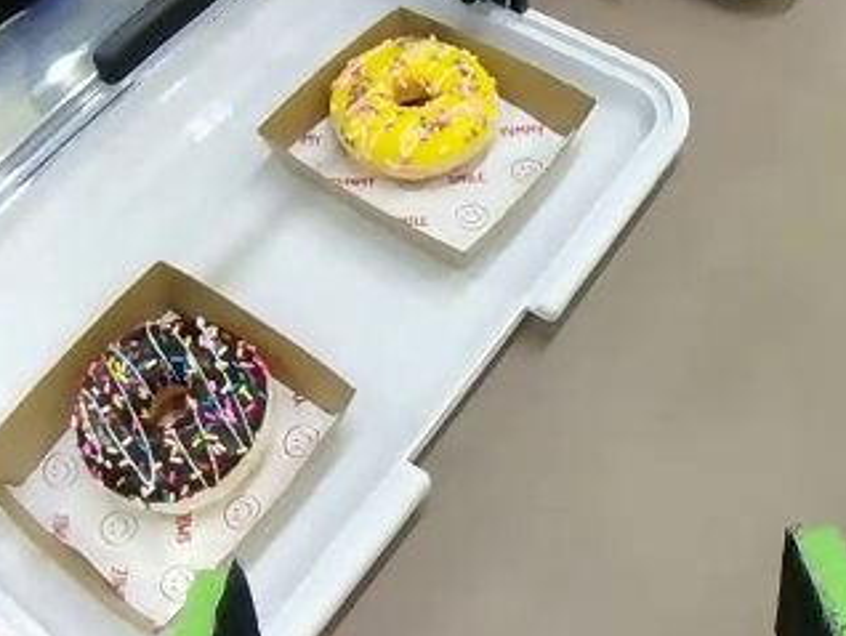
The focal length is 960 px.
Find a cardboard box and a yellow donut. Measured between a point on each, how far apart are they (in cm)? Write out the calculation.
Cardboard box: at (445, 214), depth ≈ 51.8 cm
Yellow donut: at (416, 102), depth ≈ 55.6 cm
Difference in the image plane ≈ 7.1 cm
Depth difference = 55.6 − 51.8 = 3.8 cm
Straight-line distance = √(difference in the image plane² + depth difference²) = √(7.1² + 3.8²) = 8.1 cm
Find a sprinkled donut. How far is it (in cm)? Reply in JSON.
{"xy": [168, 419], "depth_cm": 41.1}
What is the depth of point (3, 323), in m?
0.479
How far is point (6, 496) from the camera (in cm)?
41.2
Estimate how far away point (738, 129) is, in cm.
56.1
